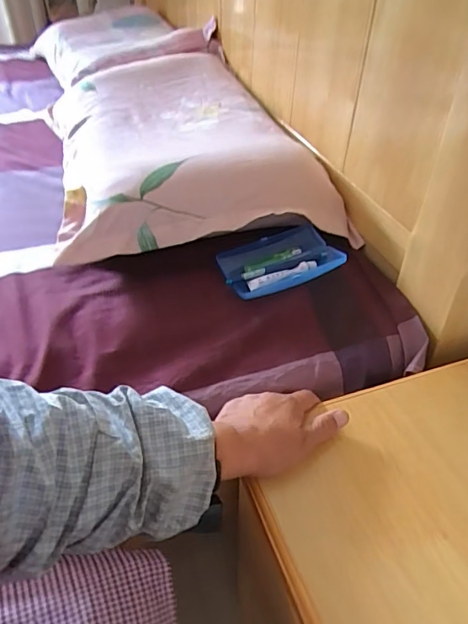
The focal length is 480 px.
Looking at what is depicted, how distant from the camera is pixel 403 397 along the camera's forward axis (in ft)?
1.664

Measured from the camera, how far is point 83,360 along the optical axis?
543mm

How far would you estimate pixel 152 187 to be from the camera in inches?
25.91

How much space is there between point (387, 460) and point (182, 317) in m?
0.283

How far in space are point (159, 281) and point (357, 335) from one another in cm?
26.6

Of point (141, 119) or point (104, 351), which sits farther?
point (141, 119)

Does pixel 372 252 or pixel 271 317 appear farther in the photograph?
pixel 372 252

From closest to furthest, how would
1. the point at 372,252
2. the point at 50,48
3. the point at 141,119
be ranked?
the point at 372,252 → the point at 141,119 → the point at 50,48

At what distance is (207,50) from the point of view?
1138mm

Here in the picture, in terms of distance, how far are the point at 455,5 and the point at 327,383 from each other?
1.445 ft

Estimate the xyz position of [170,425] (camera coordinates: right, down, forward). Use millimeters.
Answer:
(-48, 86, 365)

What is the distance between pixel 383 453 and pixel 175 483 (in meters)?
0.216

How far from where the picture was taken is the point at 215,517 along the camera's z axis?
0.427 m

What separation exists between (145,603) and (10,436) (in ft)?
0.828

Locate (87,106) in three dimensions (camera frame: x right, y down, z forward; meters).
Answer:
(-0.295, -0.414, 0.965)

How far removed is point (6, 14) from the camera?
2.018 m

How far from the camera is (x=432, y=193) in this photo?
1.849 feet

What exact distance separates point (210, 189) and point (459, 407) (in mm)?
421

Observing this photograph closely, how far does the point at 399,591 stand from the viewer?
0.375 m

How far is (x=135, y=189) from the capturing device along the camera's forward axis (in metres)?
0.663

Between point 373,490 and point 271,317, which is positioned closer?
point 373,490

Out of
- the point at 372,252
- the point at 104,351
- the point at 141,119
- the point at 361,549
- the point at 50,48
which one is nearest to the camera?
the point at 361,549

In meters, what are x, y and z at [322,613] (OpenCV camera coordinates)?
(0.068, 0.231, 0.367)
